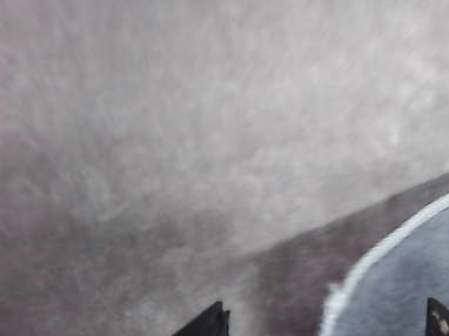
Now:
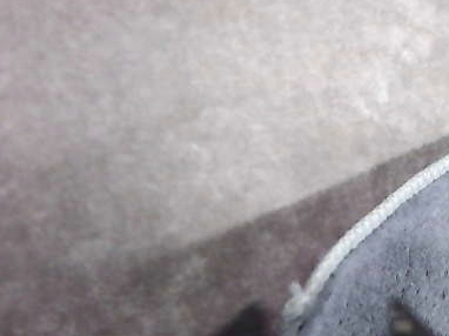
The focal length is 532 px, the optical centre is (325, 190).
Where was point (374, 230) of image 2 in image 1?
[393, 248]
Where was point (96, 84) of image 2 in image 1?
[184, 130]
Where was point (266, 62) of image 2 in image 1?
[304, 114]
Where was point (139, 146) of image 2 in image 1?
[212, 177]
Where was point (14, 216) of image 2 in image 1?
[128, 228]
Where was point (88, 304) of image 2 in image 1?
[177, 296]
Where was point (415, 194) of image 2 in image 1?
[426, 220]
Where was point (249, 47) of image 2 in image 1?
[292, 102]
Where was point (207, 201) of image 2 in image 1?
[260, 221]
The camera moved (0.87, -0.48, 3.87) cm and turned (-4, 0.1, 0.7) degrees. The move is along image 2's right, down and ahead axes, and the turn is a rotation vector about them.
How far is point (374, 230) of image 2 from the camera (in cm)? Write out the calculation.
In image 1: (393, 248)
Lens distortion: small
Without the rotation = (393, 248) rotated by (4, -0.1, -0.7) degrees = (392, 210)
Shift in y = 210 - 230 = -20 px
Pixels from centre = 210 - 190 = 20 px
Depth = (focal length * move down - pixels from centre * move ahead) / shift = (532 * (-0.48) - 20 * 3.87) / (-20) = (-255.36 - 77.4) / (-20) = -332.76 / (-20) = 16.6 cm
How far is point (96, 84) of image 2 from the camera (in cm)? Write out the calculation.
In image 1: (184, 130)
Lens distortion: small
Without the rotation = (184, 130) rotated by (4, -0.1, -0.7) degrees = (181, 94)
Shift in x = 181 - 96 = 85 px
Pixels from centre = 181 - 325 = -144 px
Depth = (focal length * move right - pixels from centre * move ahead) / shift = (532 * 0.87 - (-144) * 3.87) / 85 = (462.84 - (-557.28)) / 85 = 1020.12 / 85 = 12.0 cm
